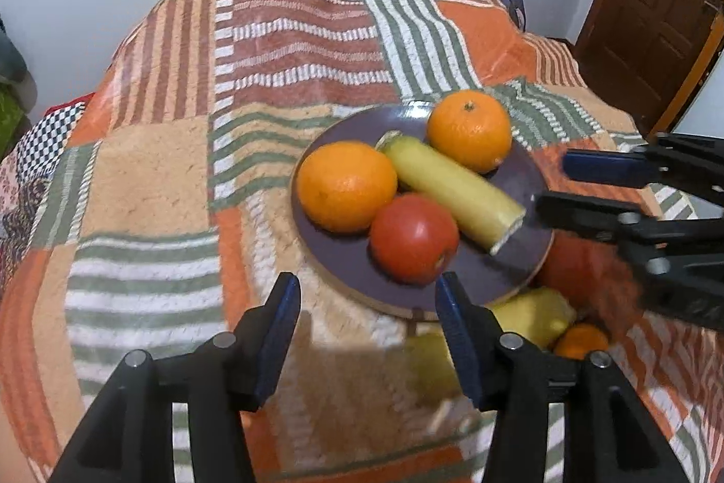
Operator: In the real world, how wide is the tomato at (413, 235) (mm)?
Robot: 47 mm
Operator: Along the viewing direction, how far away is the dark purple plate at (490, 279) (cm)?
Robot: 18 cm
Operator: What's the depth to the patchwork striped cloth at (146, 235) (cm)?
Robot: 19 cm
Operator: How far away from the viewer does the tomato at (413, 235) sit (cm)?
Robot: 16 cm
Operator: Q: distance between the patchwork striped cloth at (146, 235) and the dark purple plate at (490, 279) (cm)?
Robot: 24 cm
